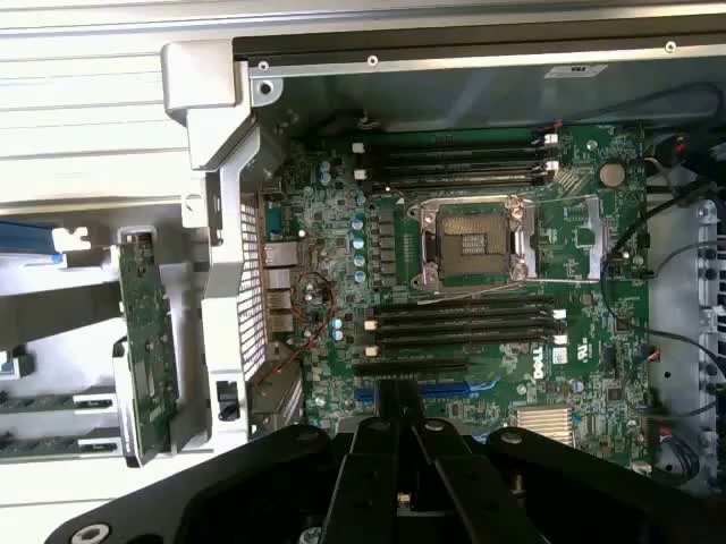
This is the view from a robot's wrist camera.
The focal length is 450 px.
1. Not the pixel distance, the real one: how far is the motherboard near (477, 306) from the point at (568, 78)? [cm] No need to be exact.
Around 17 centimetres.
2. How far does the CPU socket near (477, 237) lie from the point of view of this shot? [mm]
Around 354 millimetres.
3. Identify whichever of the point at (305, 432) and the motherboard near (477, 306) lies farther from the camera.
The motherboard near (477, 306).
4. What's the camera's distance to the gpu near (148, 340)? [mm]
Around 319 millimetres.
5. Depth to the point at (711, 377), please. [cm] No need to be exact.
Around 37 centimetres.
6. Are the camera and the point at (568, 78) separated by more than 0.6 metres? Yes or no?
No.
